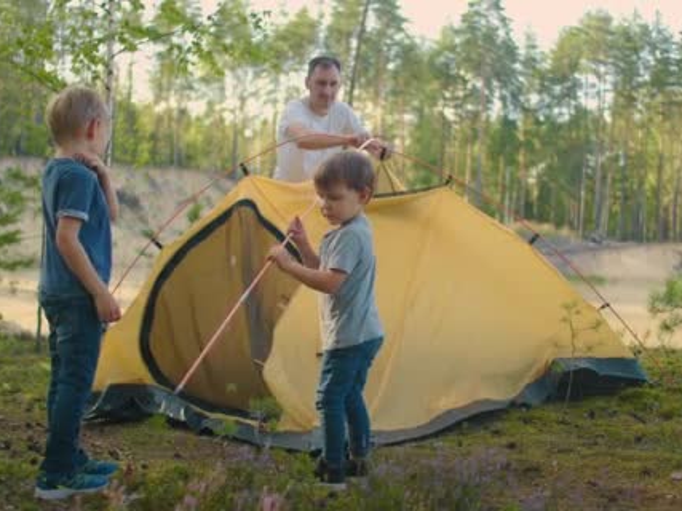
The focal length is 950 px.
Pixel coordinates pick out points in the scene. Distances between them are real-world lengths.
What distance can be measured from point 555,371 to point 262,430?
2.16 metres

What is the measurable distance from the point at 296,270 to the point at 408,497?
106 centimetres

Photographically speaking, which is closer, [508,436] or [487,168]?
[508,436]

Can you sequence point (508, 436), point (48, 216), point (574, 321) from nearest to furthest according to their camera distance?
point (48, 216) < point (508, 436) < point (574, 321)

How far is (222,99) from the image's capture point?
1663 inches

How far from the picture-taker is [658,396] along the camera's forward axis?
6.39 meters

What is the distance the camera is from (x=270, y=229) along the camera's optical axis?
20.1ft

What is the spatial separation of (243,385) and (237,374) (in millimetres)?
85

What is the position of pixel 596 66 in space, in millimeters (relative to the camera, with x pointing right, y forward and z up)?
(10616, 39205, 7866)

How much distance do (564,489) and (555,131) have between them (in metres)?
40.4

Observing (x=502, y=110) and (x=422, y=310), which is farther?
(x=502, y=110)

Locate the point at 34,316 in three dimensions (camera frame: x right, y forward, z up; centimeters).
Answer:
(-509, 1605, -102)

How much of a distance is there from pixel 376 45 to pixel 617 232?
1986 cm

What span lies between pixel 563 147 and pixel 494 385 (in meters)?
39.7

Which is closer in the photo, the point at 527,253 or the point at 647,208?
the point at 527,253

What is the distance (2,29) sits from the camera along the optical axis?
1087 cm

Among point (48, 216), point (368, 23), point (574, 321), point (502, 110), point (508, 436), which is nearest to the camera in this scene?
point (48, 216)

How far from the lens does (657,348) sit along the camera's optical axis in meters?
9.72

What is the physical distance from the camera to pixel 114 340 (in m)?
6.19

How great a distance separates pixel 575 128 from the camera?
144 ft

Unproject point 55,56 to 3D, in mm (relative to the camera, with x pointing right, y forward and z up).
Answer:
(-3250, 10981, 2263)

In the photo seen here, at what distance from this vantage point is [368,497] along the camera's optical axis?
3.44m

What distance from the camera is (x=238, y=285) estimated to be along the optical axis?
21.0 ft
